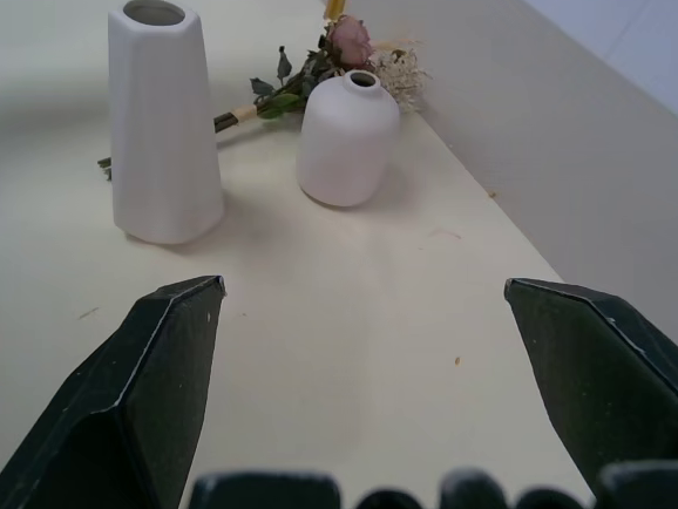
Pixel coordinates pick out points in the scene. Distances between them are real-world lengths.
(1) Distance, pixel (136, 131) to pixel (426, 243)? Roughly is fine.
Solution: 23 centimeters
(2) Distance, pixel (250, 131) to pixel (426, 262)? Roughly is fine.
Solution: 19 centimeters
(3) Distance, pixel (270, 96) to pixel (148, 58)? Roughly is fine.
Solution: 19 centimeters
